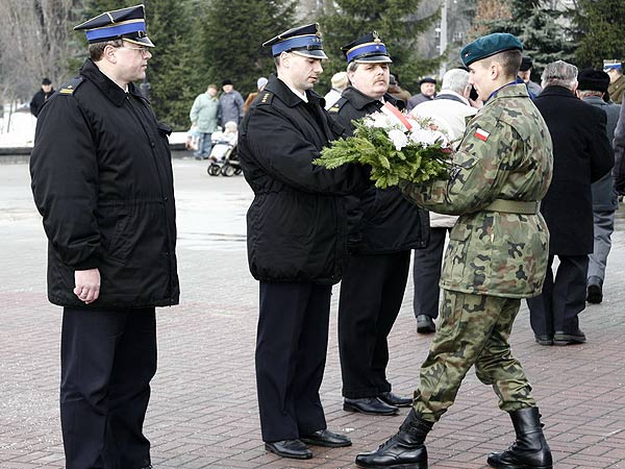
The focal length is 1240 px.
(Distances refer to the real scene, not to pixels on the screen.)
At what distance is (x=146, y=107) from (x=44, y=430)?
200cm

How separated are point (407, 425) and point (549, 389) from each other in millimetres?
1968

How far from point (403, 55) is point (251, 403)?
27.5m

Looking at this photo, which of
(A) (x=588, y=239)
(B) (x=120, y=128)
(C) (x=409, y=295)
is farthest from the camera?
(C) (x=409, y=295)

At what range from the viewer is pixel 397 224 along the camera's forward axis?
7004 millimetres

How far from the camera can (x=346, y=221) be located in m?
6.27

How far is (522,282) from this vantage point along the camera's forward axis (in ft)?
18.4

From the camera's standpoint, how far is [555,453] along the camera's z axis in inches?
241

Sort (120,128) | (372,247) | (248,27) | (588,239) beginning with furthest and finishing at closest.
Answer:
(248,27) → (588,239) → (372,247) → (120,128)

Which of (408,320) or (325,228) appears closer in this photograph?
(325,228)

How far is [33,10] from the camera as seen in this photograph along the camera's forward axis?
41188 mm

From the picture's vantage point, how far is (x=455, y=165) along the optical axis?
549cm

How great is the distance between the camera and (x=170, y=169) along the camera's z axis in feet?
18.5

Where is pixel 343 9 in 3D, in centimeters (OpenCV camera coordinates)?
(83, -607, 3344)

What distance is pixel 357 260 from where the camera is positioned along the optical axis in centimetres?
698

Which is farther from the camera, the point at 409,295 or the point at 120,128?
the point at 409,295

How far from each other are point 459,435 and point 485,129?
5.96 ft

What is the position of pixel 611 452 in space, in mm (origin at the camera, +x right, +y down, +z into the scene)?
(1475, 1075, 6094)

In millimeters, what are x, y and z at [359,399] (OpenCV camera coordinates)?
(267, 931, 6977)

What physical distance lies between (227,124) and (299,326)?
66.8 ft

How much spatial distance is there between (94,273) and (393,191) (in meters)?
2.34

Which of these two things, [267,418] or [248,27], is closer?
[267,418]

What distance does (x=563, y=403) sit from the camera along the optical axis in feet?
23.5
